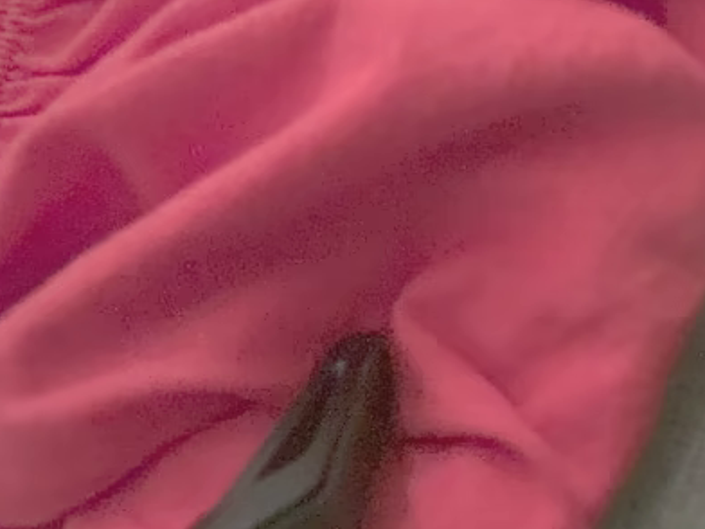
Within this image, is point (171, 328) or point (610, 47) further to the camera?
point (171, 328)

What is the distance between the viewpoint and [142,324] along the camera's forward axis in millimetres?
108

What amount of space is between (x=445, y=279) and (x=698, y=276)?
27 mm

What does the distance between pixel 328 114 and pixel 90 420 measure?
45mm

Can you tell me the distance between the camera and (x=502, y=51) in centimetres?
8.8

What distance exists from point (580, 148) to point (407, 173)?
0.019 m

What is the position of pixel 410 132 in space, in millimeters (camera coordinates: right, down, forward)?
(6, -14, 92)

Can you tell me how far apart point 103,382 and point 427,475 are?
0.132 feet

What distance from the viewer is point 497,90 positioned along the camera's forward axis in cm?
8.9

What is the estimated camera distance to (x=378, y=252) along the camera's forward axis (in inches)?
3.91

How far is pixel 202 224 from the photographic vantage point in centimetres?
10.1

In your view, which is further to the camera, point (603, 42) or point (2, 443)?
point (2, 443)

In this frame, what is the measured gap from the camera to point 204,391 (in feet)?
0.344

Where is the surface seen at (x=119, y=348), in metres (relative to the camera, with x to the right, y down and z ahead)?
(-0.026, 0.010, 0.110)

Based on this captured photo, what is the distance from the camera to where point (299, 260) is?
0.334ft

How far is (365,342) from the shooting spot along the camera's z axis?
0.328ft

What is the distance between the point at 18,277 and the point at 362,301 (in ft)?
0.165

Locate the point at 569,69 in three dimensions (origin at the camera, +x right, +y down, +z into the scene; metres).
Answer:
(0.021, -0.020, 0.087)

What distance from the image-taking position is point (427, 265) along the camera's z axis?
0.097m

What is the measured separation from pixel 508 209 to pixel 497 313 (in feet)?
0.036
